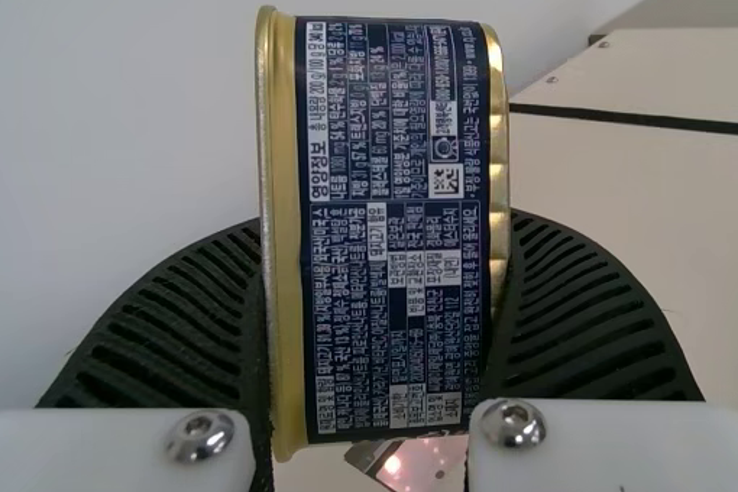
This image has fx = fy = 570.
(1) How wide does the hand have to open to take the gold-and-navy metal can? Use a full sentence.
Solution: A gripper closing on the gold-and-navy metal can needs an opening of about 4.5 centimetres.
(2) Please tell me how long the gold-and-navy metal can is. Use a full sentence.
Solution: The longest visible dimension of the gold-and-navy metal can is 7.9 centimetres.
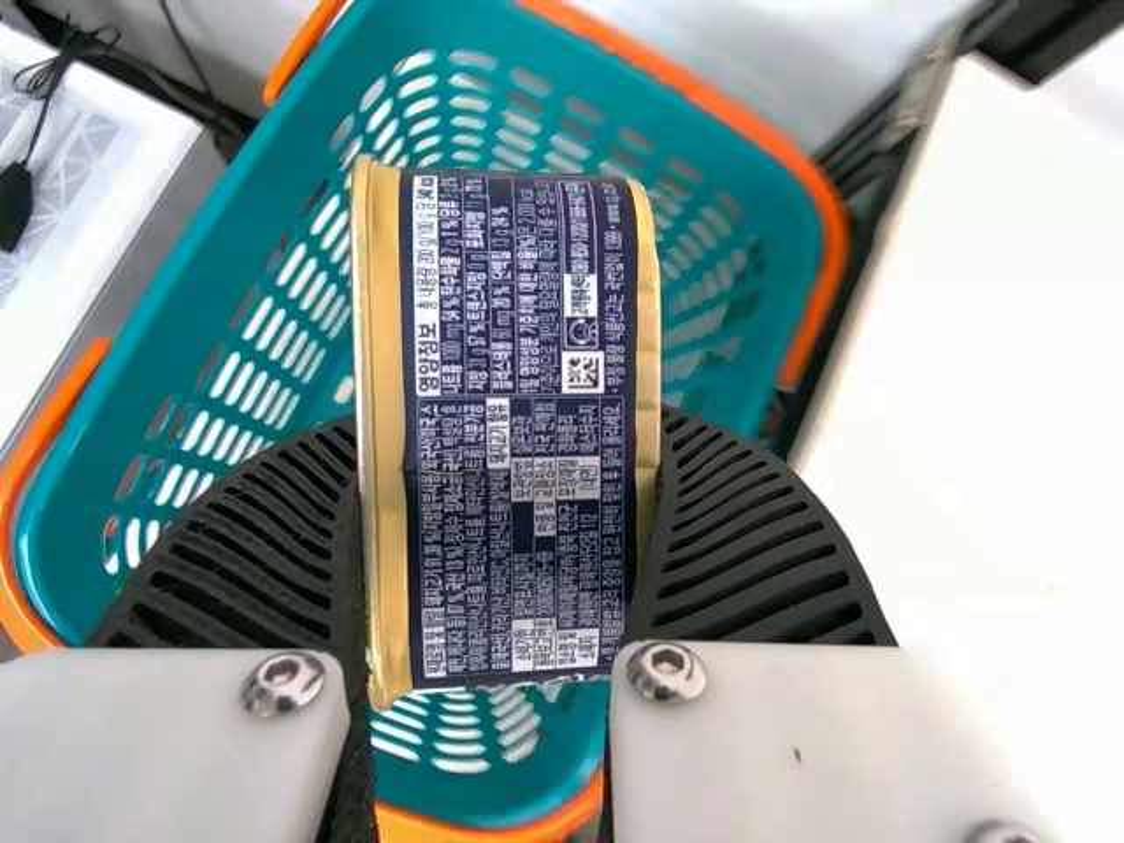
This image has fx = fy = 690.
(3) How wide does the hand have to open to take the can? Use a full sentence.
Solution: A gripper closing on the can needs an opening of about 4.8 centimetres.
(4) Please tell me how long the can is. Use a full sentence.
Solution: The longest visible dimension of the can is 8.3 centimetres.
